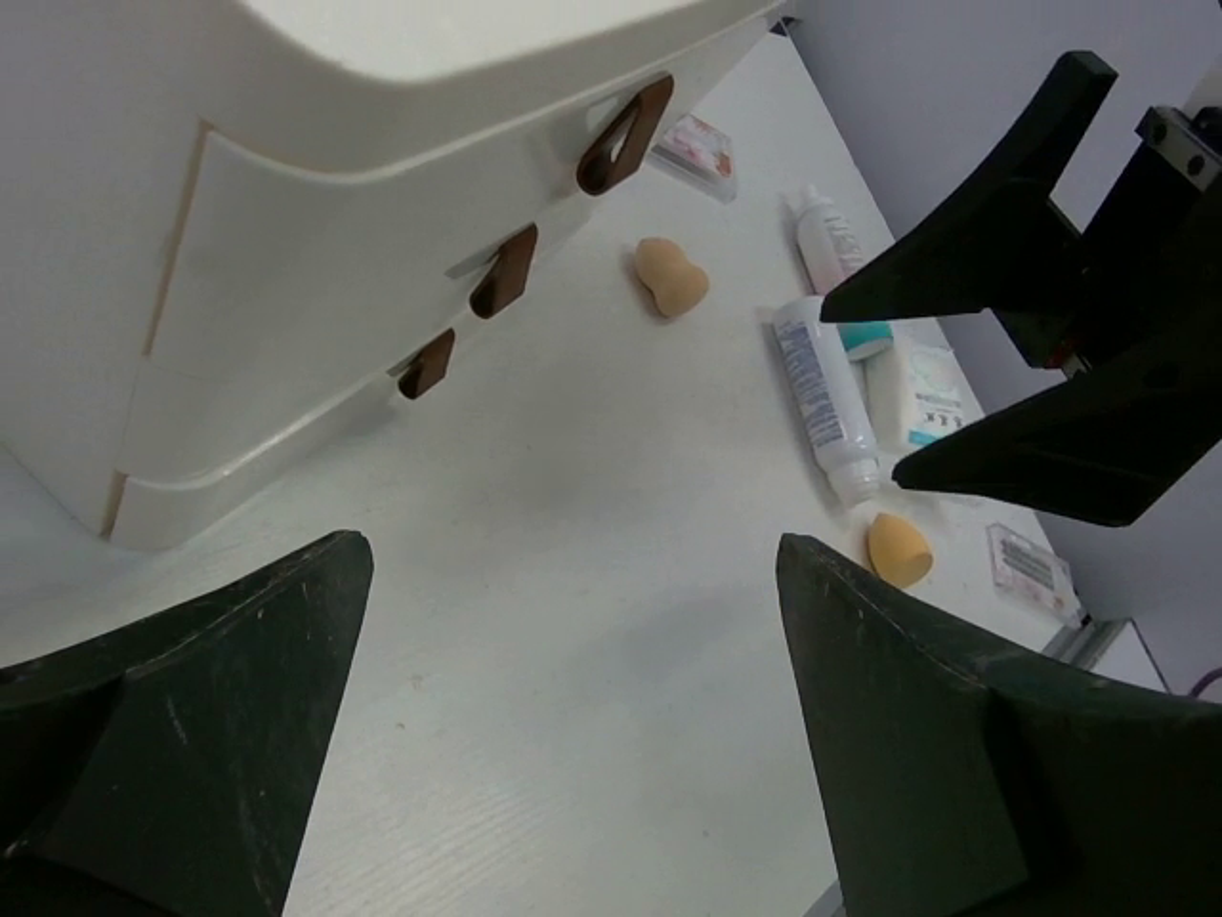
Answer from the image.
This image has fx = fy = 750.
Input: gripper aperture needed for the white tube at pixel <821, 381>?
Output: 4.3cm
